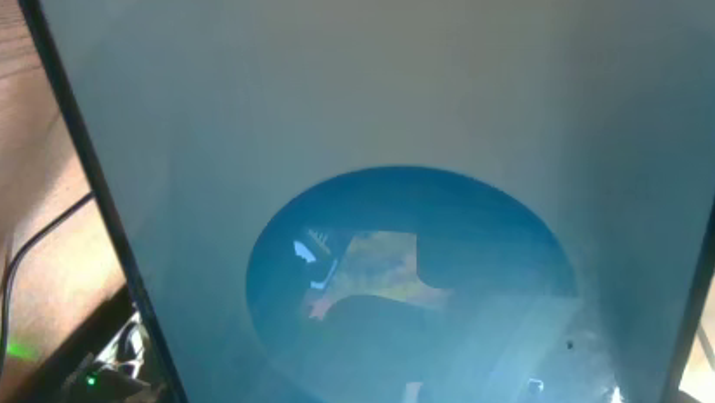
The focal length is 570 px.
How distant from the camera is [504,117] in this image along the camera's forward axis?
63mm

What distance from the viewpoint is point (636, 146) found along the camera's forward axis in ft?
0.20

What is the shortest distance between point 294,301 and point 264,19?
37 mm

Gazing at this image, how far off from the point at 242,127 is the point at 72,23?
2.1 centimetres

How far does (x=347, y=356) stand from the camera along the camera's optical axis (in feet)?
0.27

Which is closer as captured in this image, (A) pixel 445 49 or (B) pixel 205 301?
(A) pixel 445 49

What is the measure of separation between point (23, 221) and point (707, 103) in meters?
0.43

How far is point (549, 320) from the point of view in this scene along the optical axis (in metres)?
0.07

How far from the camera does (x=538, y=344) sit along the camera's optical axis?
7.6cm

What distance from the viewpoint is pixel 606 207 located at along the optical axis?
0.216 ft

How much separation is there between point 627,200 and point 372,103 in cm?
3.3

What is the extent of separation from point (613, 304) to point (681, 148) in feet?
0.07

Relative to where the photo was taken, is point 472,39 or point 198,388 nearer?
point 472,39

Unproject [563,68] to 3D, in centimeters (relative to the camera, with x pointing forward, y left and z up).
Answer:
(5.9, -2.2, 1.5)

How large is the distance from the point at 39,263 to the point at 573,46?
0.47 meters

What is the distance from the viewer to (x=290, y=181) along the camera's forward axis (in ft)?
0.23

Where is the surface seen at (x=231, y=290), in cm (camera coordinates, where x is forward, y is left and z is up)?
(8.1, 1.7, -1.2)

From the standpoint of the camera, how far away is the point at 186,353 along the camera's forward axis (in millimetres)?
88

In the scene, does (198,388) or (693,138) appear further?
(198,388)

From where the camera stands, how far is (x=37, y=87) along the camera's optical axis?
35.2 cm

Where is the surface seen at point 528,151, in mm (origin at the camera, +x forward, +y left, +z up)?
(64, -20, 6)
